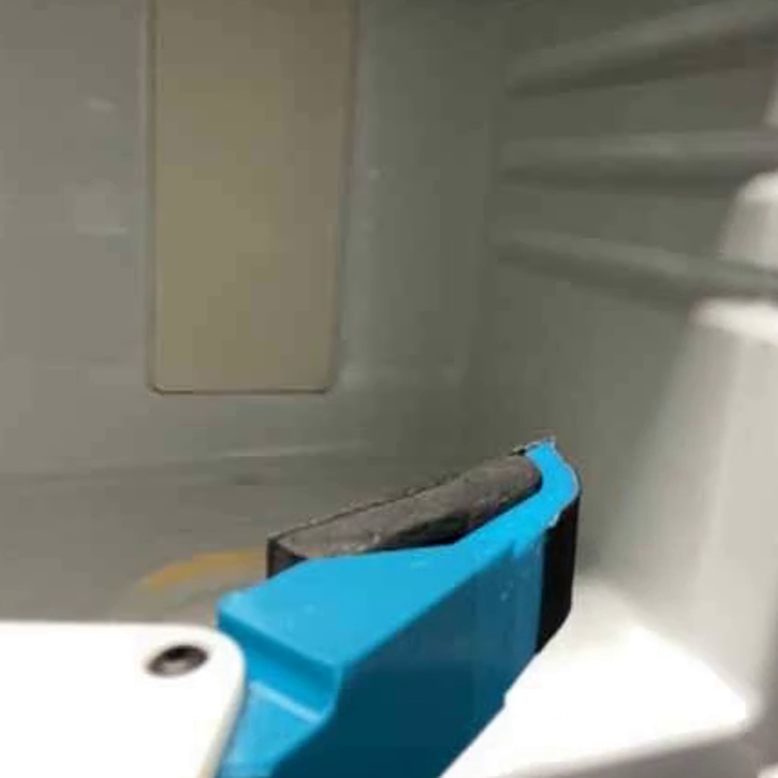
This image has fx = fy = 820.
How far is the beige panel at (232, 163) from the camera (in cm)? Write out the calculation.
True span ≈ 10.7 cm
Edge pixels: (154, 162), (348, 165)
Span in pixels = sqrt((348 - 154)^2 + (165 - 162)^2) = 194 px
Distance = focal length * true span / span in pixels = 820 * 10.7 / 194 = 45.2 cm
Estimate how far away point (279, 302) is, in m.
0.485
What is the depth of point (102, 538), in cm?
38.5
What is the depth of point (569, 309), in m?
0.414
